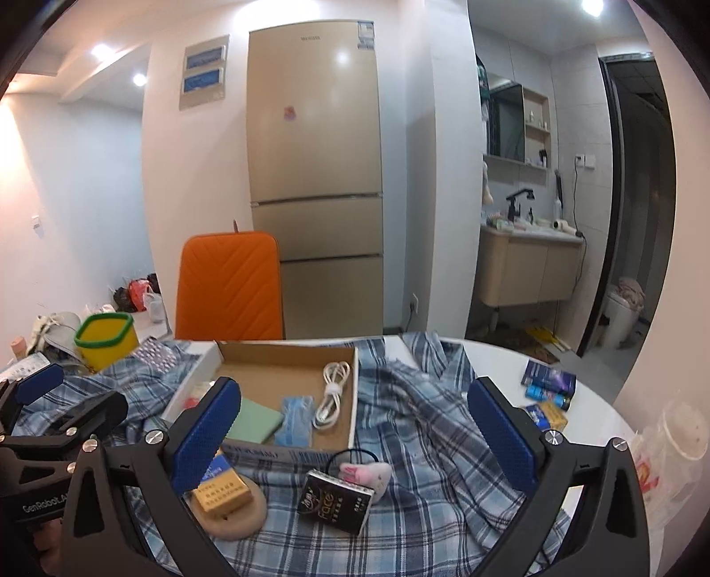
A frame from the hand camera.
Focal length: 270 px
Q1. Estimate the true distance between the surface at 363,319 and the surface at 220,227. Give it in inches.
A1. About 40.0 inches, straight-line.

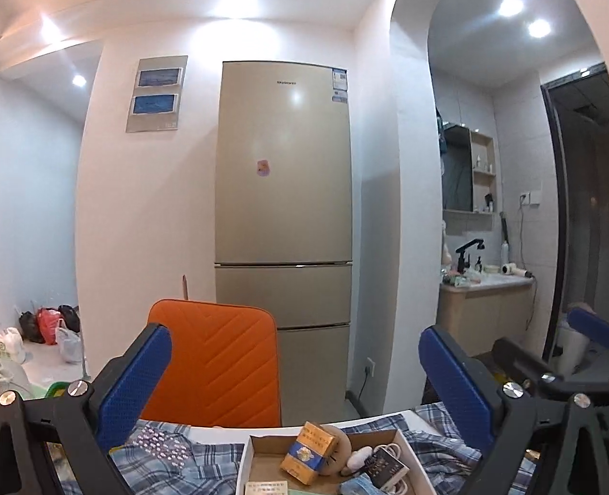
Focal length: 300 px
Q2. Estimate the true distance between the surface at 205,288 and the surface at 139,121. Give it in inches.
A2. About 40.5 inches, straight-line.

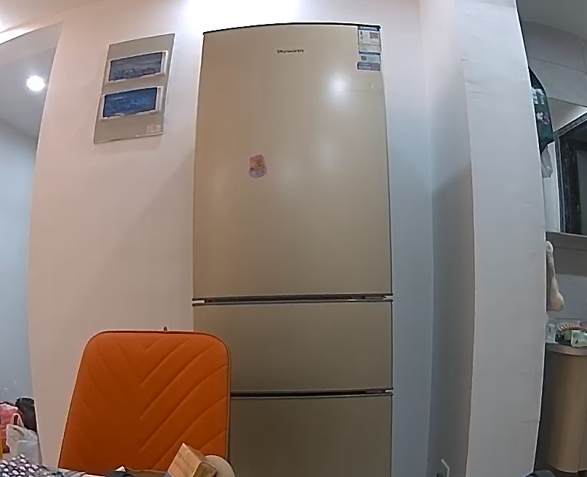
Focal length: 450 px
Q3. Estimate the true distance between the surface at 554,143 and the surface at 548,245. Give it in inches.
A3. About 26.2 inches, straight-line.

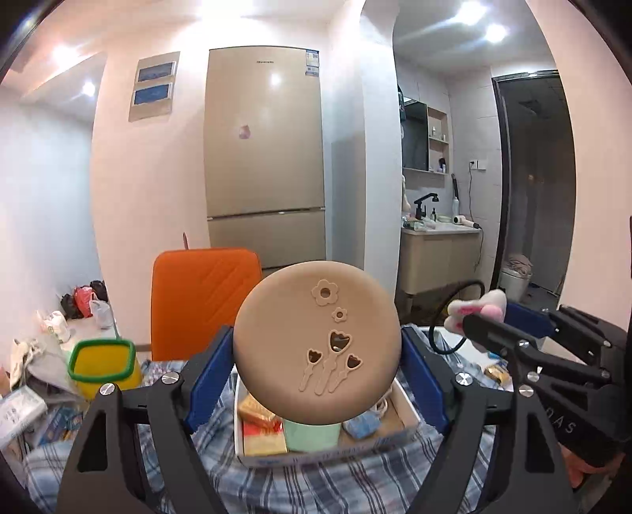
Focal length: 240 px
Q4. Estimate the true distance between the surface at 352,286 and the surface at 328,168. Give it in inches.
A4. About 62.1 inches, straight-line.

